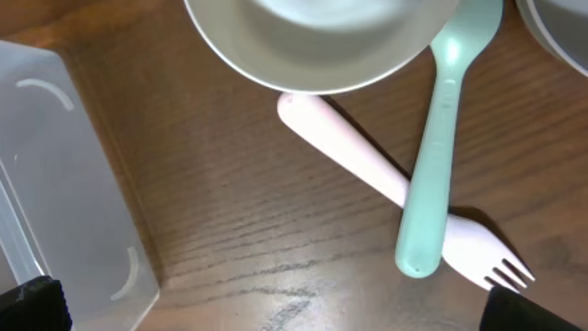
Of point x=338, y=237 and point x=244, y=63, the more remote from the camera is point x=338, y=237.
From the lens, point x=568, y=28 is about 20.5cm away.
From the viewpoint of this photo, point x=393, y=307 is 24.1cm away.
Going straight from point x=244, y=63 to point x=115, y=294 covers 13.1cm.
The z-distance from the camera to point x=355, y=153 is 22.6cm.
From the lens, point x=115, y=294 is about 21.4cm away.
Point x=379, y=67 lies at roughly 19.4cm from the camera.
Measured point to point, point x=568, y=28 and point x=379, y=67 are 9.1cm apart.
